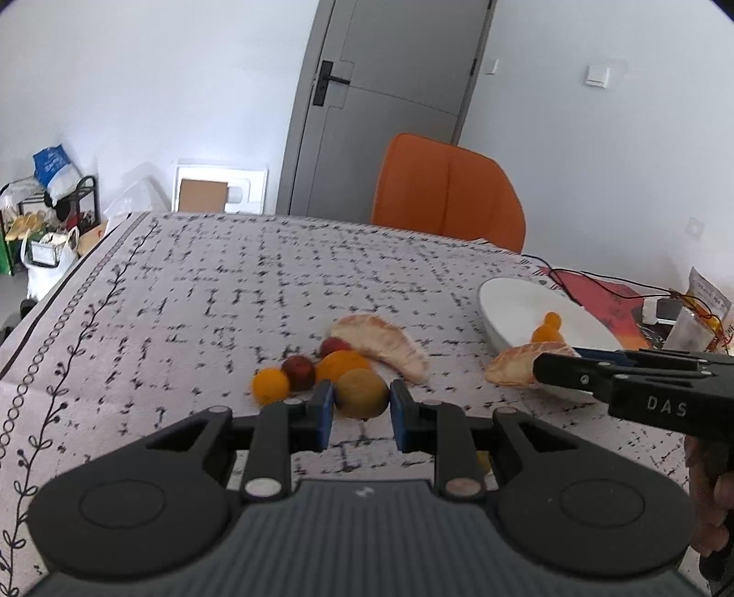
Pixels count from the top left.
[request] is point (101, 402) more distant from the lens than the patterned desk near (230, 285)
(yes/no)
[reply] no
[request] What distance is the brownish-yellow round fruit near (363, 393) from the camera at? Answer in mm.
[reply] It's roughly 139 mm from the lens.
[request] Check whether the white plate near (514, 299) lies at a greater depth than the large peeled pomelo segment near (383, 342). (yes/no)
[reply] yes
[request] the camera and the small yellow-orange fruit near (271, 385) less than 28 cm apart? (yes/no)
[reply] yes
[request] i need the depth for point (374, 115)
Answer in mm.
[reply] Estimated at 1500 mm.
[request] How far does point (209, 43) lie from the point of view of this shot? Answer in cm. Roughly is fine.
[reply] I'd say 110 cm.
